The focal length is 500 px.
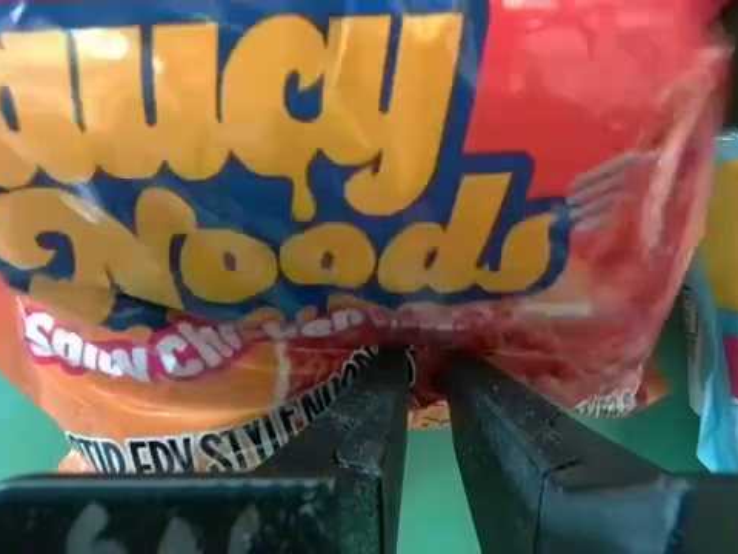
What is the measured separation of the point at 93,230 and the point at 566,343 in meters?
0.087

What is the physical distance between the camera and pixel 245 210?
73 millimetres

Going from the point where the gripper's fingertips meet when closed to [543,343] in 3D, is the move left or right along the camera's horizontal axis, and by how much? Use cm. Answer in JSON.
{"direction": "right", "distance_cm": 2.2}

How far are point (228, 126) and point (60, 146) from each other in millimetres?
24

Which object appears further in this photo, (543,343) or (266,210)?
(543,343)

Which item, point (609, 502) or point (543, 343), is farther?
point (543, 343)

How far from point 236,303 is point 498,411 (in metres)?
0.046

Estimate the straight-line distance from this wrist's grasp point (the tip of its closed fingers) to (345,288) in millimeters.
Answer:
36

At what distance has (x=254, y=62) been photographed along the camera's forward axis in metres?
0.065

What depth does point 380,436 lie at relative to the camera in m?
0.066

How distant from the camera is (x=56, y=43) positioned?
0.217ft

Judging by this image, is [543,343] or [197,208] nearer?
[197,208]

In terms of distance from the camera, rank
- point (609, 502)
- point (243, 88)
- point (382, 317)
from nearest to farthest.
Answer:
point (609, 502)
point (243, 88)
point (382, 317)

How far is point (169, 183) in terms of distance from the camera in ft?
0.235

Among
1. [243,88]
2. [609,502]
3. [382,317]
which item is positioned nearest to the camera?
[609,502]

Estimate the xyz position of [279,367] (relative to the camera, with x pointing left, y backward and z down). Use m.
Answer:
(0.017, -0.094, 0.017)

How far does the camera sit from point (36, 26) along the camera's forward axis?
6.6 centimetres

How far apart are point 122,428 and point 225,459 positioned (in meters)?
0.021

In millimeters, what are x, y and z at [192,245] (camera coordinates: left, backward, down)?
(27, -78, -5)

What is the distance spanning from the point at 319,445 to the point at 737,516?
1.74 inches

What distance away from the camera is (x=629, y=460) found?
0.060 meters

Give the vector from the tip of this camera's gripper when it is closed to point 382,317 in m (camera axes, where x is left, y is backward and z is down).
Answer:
(0.011, 0.019, -0.013)

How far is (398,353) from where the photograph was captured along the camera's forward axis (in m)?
0.099

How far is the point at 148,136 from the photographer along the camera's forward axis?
69mm

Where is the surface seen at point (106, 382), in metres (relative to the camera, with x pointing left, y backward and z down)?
(0.049, -0.093, 0.020)

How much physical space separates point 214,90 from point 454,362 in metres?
0.063
